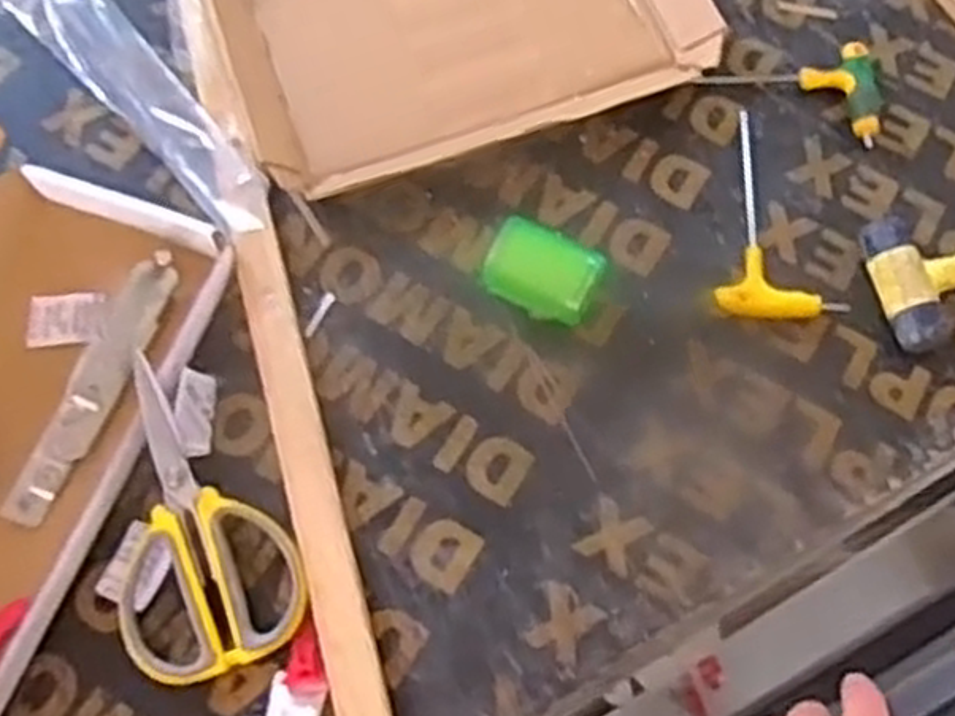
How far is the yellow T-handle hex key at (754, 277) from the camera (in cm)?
68.1
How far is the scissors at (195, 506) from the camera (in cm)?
57.6
